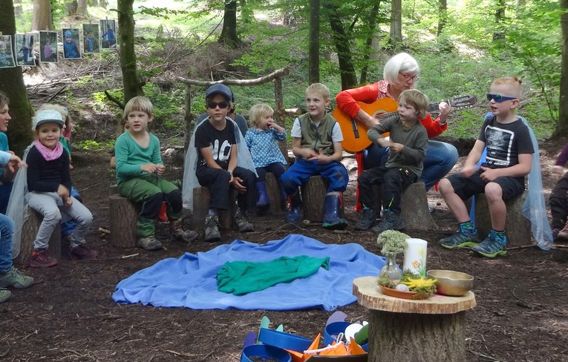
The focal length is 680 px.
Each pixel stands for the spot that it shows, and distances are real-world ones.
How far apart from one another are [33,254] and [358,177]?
9.40 feet

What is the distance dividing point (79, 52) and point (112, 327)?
14.1 ft

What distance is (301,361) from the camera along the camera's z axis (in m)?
3.01

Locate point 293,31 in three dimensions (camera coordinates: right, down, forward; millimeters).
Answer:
(138, -2172, 9716)

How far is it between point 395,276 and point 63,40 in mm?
5657

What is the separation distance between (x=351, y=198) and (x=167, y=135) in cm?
434

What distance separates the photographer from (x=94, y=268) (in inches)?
196

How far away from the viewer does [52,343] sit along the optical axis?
349cm

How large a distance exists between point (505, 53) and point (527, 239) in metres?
13.5

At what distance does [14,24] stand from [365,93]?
370cm

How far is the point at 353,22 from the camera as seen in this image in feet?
30.8

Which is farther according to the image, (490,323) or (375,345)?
(490,323)

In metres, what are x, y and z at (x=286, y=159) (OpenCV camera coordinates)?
(0.03, -0.23, 7.09)

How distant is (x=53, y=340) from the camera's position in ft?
11.6

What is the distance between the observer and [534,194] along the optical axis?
16.7ft

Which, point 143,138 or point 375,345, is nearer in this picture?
point 375,345

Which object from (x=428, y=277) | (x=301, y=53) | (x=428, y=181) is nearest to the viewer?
(x=428, y=277)

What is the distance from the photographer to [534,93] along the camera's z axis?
1404 centimetres

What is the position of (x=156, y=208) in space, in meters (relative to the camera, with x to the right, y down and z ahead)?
(-1.05, 0.23, 5.52)

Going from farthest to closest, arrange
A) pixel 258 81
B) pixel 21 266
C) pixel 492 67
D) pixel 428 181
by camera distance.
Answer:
pixel 492 67 > pixel 258 81 > pixel 428 181 > pixel 21 266

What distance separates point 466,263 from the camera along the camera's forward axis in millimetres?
4905

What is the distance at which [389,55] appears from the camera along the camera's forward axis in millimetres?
16407
